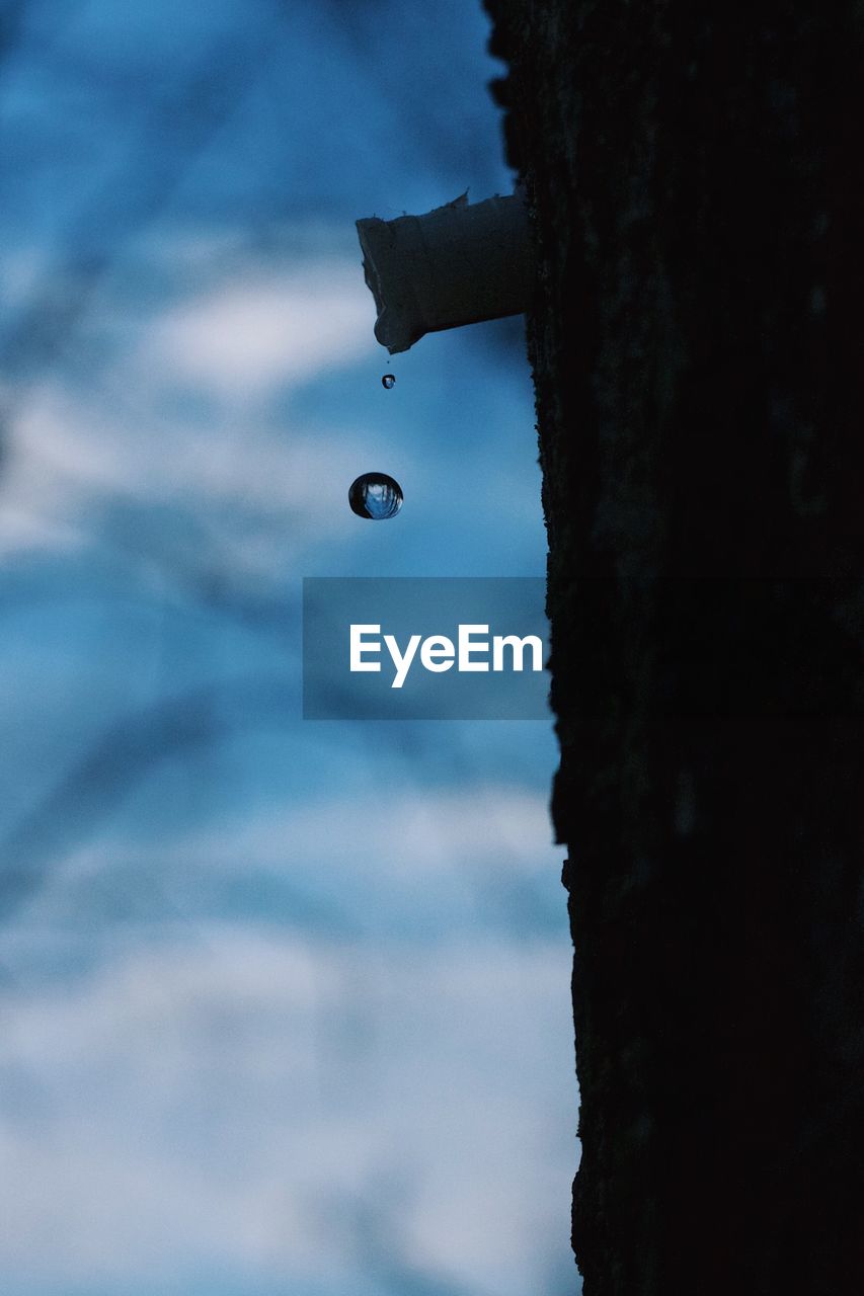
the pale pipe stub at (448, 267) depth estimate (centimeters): 17.9
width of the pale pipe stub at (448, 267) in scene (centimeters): 1.1
